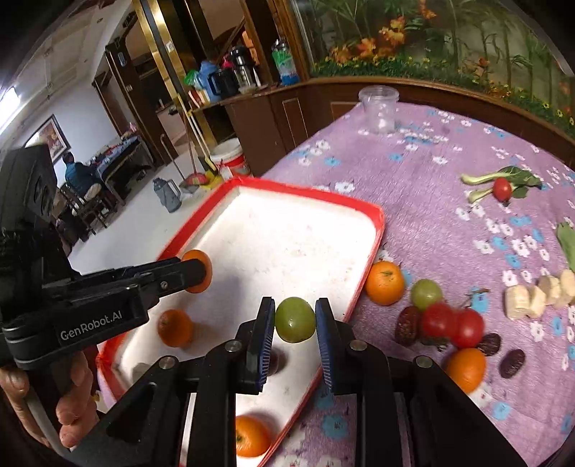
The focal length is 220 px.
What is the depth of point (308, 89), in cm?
109.6
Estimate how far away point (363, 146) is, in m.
0.345
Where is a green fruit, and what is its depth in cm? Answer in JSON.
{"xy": [294, 319], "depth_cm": 11.3}
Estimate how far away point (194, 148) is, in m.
1.857
